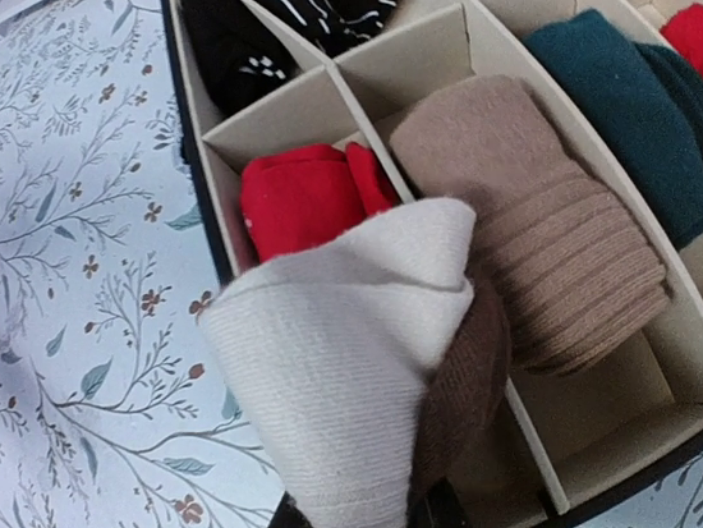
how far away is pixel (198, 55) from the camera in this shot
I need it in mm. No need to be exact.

186 millimeters

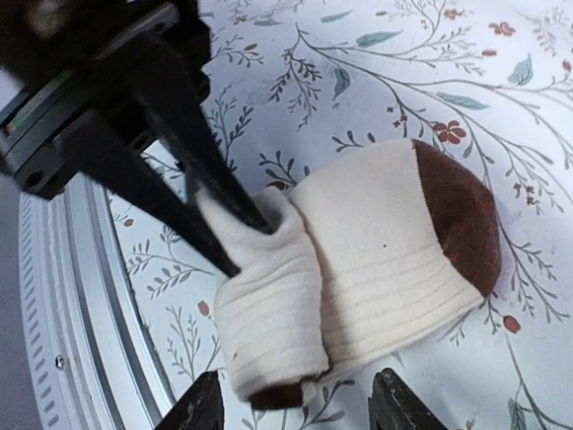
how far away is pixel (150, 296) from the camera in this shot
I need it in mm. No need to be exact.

171 millimeters

